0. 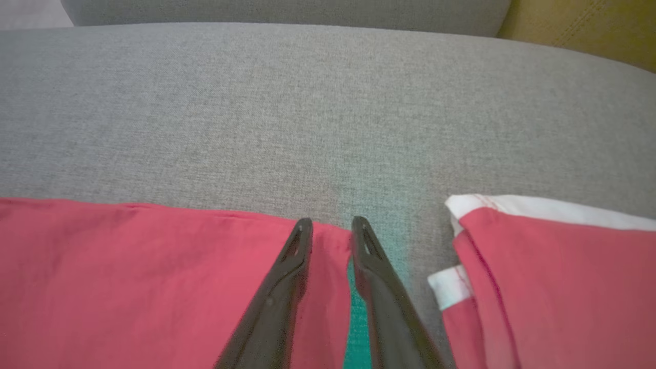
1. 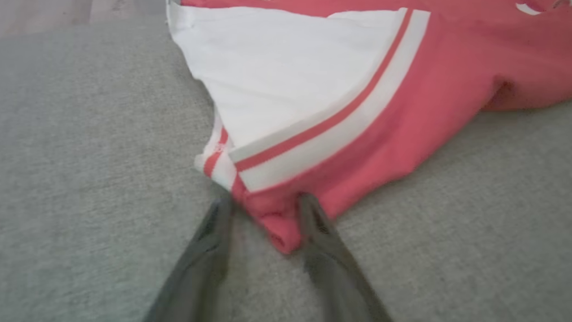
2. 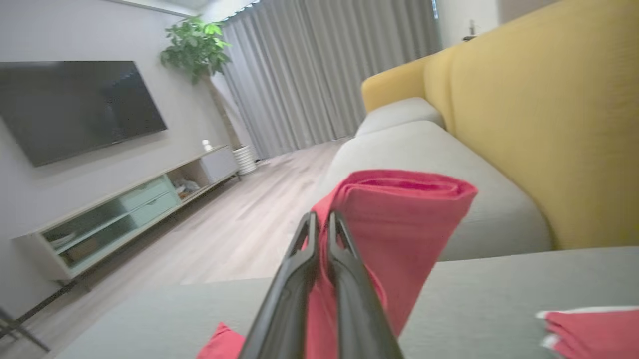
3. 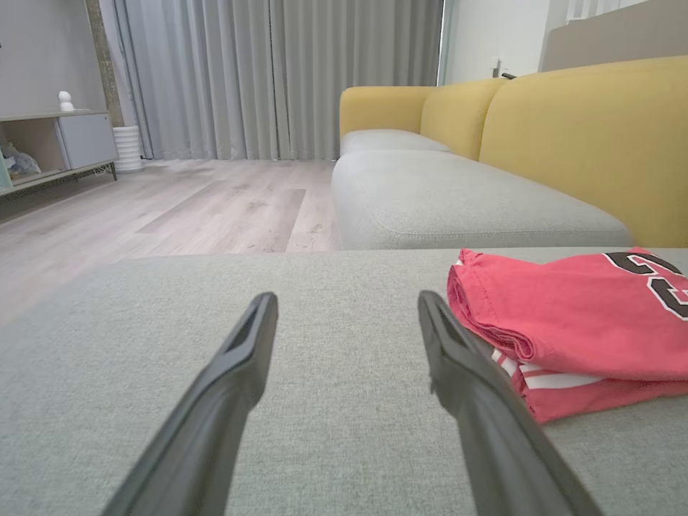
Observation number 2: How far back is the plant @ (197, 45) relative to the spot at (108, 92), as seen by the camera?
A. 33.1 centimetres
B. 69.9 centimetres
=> B. 69.9 centimetres
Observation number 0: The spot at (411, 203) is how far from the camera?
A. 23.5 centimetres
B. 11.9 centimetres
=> B. 11.9 centimetres
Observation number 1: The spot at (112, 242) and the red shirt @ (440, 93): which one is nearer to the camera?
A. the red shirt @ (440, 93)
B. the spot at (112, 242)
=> B. the spot at (112, 242)
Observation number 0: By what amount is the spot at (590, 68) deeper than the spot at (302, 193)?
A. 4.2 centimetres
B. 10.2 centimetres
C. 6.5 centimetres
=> A. 4.2 centimetres
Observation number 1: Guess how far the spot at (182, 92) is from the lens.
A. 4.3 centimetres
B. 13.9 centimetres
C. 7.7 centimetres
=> B. 13.9 centimetres
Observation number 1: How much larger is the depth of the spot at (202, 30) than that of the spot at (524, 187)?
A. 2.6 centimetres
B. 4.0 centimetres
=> B. 4.0 centimetres
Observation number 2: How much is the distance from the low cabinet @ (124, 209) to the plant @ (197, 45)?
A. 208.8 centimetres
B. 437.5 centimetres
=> A. 208.8 centimetres
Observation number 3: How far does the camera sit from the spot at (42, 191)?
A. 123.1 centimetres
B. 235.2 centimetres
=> B. 235.2 centimetres
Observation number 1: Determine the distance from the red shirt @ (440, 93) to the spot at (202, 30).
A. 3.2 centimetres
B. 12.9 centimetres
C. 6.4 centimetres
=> B. 12.9 centimetres
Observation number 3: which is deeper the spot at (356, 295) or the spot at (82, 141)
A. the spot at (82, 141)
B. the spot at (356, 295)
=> A. the spot at (82, 141)
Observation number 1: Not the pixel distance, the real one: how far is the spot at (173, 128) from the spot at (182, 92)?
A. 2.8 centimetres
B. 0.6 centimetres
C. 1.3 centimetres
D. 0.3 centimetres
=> A. 2.8 centimetres
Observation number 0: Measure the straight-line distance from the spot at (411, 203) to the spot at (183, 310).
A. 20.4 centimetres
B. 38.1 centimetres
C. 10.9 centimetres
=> C. 10.9 centimetres
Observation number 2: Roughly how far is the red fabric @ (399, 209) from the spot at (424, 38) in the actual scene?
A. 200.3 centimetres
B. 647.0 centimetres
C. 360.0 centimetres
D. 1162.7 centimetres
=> C. 360.0 centimetres
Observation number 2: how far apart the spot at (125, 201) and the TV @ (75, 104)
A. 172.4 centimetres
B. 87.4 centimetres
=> B. 87.4 centimetres
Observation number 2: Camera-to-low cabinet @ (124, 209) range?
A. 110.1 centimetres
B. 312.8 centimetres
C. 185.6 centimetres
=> C. 185.6 centimetres
